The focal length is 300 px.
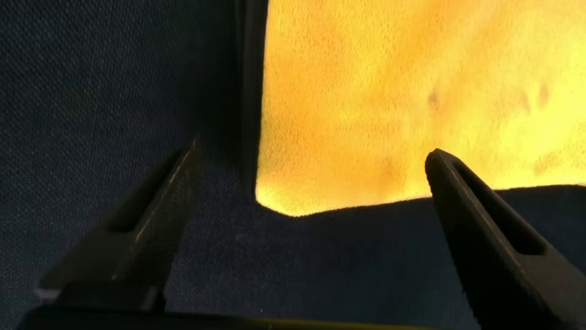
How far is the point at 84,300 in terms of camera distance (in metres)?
0.057

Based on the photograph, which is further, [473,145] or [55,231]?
[473,145]

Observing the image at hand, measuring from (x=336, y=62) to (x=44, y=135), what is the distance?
0.136 m

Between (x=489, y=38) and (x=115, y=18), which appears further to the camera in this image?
(x=489, y=38)

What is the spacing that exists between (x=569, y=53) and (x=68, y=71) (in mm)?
284

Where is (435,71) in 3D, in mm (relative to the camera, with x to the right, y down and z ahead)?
(83, -52, 165)

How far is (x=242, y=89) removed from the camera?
0.141 meters

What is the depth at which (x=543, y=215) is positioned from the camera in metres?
0.226

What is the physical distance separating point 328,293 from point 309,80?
132mm

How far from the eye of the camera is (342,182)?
16.0 cm

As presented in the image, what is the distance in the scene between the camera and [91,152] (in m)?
0.131

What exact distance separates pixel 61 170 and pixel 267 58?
0.105m

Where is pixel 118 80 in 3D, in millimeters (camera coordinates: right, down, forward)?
(-74, -37, 128)

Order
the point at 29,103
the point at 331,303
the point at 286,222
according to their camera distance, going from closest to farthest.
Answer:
the point at 29,103 < the point at 286,222 < the point at 331,303

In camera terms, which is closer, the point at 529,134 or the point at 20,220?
the point at 20,220

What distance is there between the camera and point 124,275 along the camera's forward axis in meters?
0.065

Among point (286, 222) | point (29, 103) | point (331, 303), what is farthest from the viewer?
point (331, 303)

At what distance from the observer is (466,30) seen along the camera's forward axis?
0.542 feet

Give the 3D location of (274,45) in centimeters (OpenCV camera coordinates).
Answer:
(-0.6, -5.5, 13.8)

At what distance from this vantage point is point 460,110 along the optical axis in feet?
0.575

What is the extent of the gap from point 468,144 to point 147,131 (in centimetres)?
18.2

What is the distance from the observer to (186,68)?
13.4 cm

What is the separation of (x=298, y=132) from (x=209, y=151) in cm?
4.5
